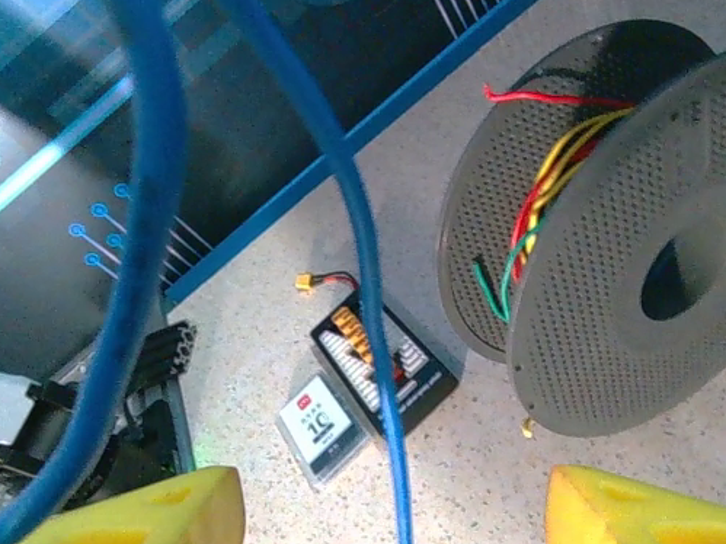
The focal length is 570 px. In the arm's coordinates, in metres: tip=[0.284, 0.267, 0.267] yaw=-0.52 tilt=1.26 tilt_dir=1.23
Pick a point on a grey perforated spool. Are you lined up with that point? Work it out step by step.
Grey perforated spool: pixel (703, 264)
Spot straight below the gripper: below the picture
Error right in the picture ~ 0.084 m
Error up in the picture ~ 0.160 m
Picture right, in the arm's axes = (cos(yaw), sin(yaw)) = (cos(-0.52), sin(-0.52)) = (0.868, -0.497)
Picture up, in the arm's axes = (-sin(yaw), cos(yaw)) = (0.497, 0.868)
Move = error right * picture right + error up * picture up = 0.084 * (0.868, -0.497) + 0.160 * (0.497, 0.868) = (0.152, 0.097) m
New position = tip + move = (0.284, 0.267) + (0.152, 0.097) = (0.436, 0.364) m
Distance to move = sqrt(0.152**2 + 0.097**2) = 0.180 m
Lined up (within 0.02 m)? 0.180 >= 0.02, so no
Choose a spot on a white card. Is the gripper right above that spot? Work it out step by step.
White card: pixel (322, 429)
Spot straight below the gripper: below the picture
Error right in the picture ~ -0.196 m
Error up in the picture ~ 0.184 m
Picture right, in the arm's axes = (cos(yaw), sin(yaw)) = (cos(-0.52), sin(-0.52)) = (0.868, -0.497)
Picture up, in the arm's axes = (-sin(yaw), cos(yaw)) = (0.497, 0.868)
Move = error right * picture right + error up * picture up = -0.196 * (0.868, -0.497) + 0.184 * (0.497, 0.868) = (-0.079, 0.257) m
New position = tip + move = (0.284, 0.267) + (-0.079, 0.257) = (0.205, 0.524) m
Distance to move = sqrt((-0.079)**2 + 0.257**2) = 0.269 m
Lined up (within 0.02 m)? 0.269 >= 0.02, so no
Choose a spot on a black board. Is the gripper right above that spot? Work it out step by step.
Black board: pixel (425, 386)
Spot straight below the gripper: below the picture
Error right in the picture ~ -0.101 m
Error up in the picture ~ 0.188 m
Picture right, in the arm's axes = (cos(yaw), sin(yaw)) = (cos(-0.52), sin(-0.52)) = (0.868, -0.497)
Picture up, in the arm's axes = (-sin(yaw), cos(yaw)) = (0.497, 0.868)
Move = error right * picture right + error up * picture up = -0.101 * (0.868, -0.497) + 0.188 * (0.497, 0.868) = (0.006, 0.213) m
New position = tip + move = (0.284, 0.267) + (0.006, 0.213) = (0.290, 0.480) m
Distance to move = sqrt(0.006**2 + 0.213**2) = 0.213 m
Lined up (within 0.02 m)? 0.213 >= 0.02, so no
